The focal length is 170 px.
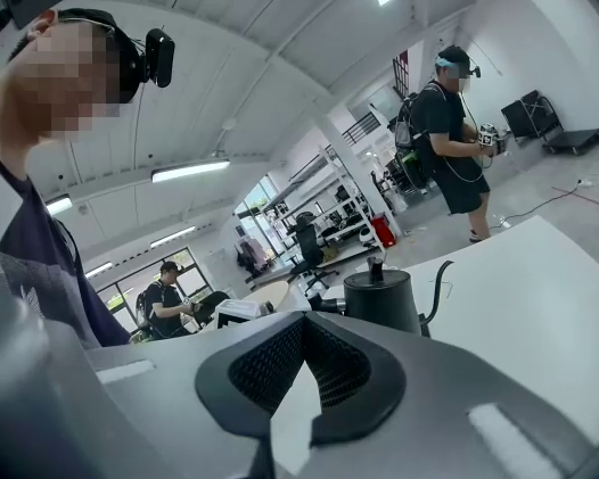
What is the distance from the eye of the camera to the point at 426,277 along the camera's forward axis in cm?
42.3

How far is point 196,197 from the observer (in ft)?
11.197

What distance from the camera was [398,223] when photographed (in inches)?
124.01

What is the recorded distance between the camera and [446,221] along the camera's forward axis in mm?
1962

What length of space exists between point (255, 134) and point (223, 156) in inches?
26.24

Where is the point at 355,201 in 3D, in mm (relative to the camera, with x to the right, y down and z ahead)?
(850, -559, 2459)

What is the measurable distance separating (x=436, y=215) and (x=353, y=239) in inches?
62.38

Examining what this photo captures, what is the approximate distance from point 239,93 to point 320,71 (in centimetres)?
124.2

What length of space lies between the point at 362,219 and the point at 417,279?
2447mm

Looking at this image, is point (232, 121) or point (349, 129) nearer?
point (232, 121)

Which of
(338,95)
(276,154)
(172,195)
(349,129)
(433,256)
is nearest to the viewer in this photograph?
(433,256)

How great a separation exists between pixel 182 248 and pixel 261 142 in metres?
3.546

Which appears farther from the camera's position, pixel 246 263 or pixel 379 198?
pixel 246 263

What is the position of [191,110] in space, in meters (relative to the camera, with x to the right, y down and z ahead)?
(-1.250, -1.434, 1.467)

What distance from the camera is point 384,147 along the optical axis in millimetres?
6574

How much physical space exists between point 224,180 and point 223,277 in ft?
8.478

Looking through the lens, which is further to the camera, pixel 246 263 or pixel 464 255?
pixel 246 263

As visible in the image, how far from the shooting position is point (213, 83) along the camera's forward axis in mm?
1293

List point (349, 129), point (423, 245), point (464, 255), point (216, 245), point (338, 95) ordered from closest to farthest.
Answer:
point (464, 255)
point (423, 245)
point (338, 95)
point (216, 245)
point (349, 129)

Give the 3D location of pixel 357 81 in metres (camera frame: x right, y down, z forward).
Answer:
(0.921, -2.548, 2.030)

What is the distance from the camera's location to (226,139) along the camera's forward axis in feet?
7.538

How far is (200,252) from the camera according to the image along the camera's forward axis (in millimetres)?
4355

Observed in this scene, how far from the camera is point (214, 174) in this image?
3.049 m
